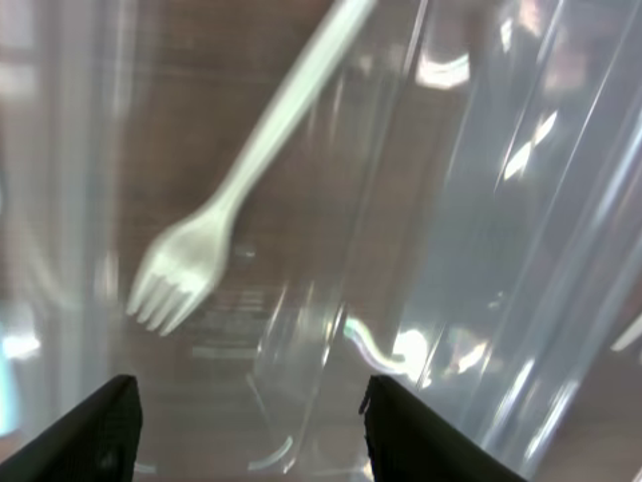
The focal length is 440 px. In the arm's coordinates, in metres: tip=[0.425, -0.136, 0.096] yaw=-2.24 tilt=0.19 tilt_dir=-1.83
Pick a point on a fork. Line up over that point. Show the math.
Fork: pixel (181, 269)
Spot straight below the gripper: (213, 230)
Offset right in the image: about -0.015 m
Offset up in the image: about -0.018 m
Image right, in the arm's axes = (cos(yaw), sin(yaw)) = (cos(-2.24), sin(-2.24)) = (-0.620, -0.784)
Image up, in the arm's axes = (-sin(yaw), cos(yaw)) = (0.784, -0.620)
Move = offset right * image right + offset up * image up = -0.015 * (-0.620, -0.784) + (-0.018) * (0.784, -0.620) = (-0.005, 0.023) m
New position = tip + move = (0.425, -0.136) + (-0.005, 0.023) = (0.420, -0.113) m
Length of the move = sqrt((-0.005)^2 + 0.023^2) = 0.024 m
Lined up already (within 0.02 m)? 0.024 >= 0.02, so no
